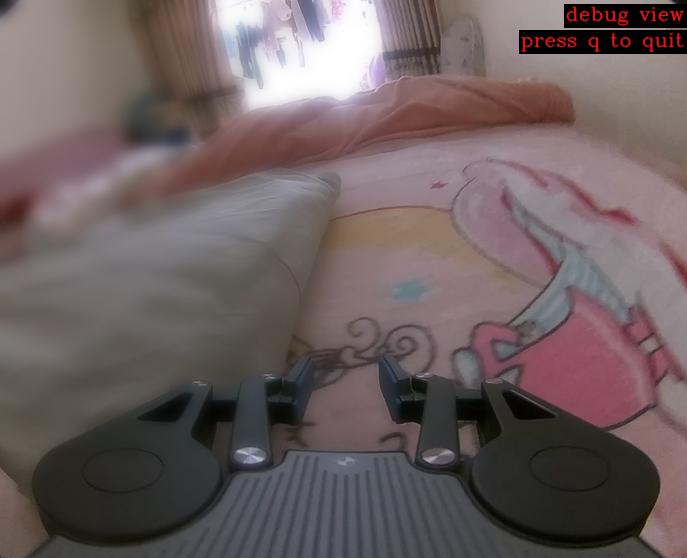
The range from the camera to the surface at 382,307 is 9 inches.
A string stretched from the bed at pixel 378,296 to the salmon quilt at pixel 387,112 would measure 30 inches.
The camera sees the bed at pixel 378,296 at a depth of 10 inches.
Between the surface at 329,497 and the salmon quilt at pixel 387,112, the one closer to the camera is the surface at 329,497.
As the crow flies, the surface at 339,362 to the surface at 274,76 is 133 inches.
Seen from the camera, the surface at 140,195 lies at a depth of 30 inches.
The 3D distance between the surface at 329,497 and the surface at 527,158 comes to 24 inches.
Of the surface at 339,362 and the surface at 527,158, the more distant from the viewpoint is the surface at 527,158.
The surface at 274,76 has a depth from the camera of 104 inches.
